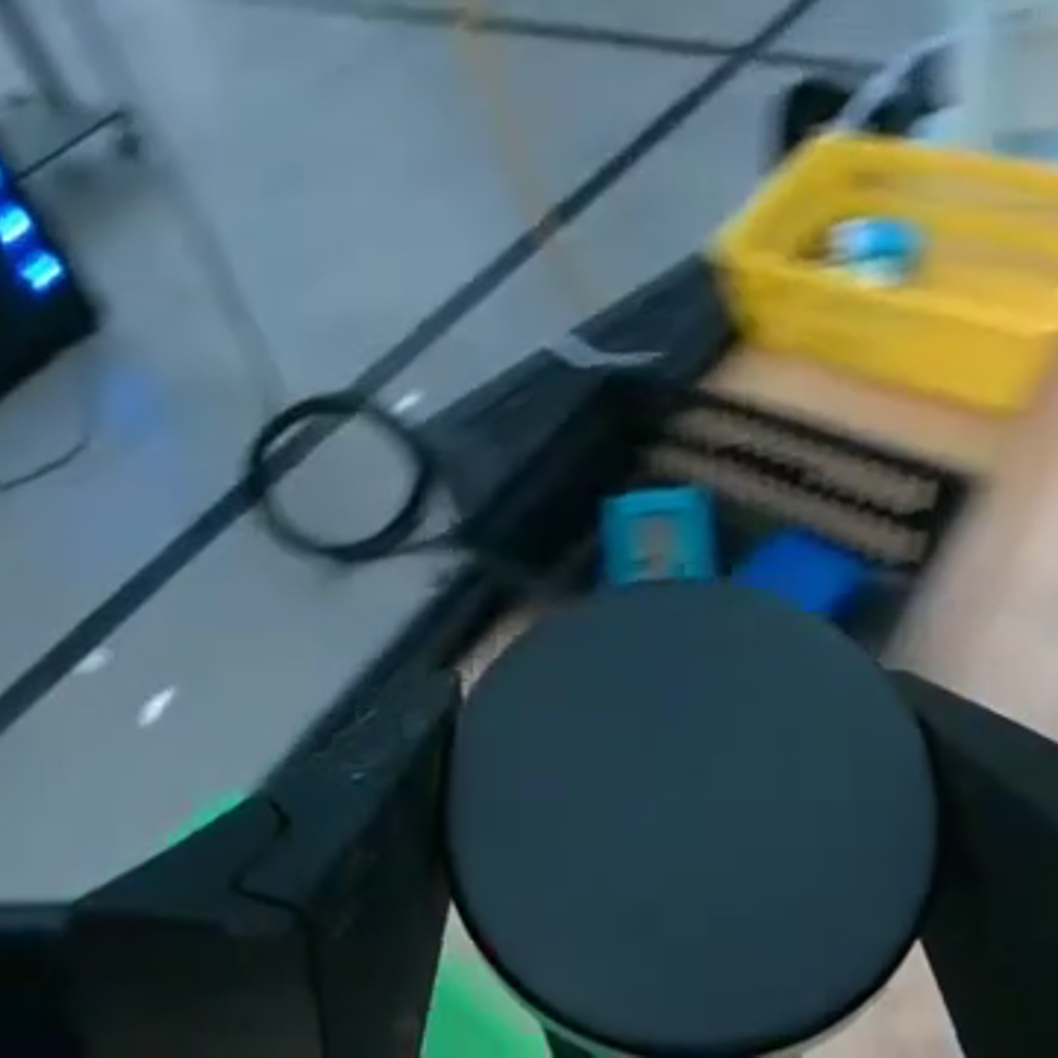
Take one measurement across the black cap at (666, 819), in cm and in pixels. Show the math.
Physical size ≈ 4.2 cm
Endpoints: (448, 819), (936, 819)
Apparent size = 936 - 448 = 488 px
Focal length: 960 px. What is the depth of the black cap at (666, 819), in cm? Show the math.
Depth = focal length × physical size / apparent size = 960 × 4.2 / 488 = 8.3 cm
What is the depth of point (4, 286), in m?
2.024
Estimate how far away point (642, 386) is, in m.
0.383
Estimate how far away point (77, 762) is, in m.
1.399
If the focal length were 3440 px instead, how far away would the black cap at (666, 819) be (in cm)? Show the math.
Depth = focal length × physical size / apparent size = 3440 × 4.2 / 488 = 29.6 cm
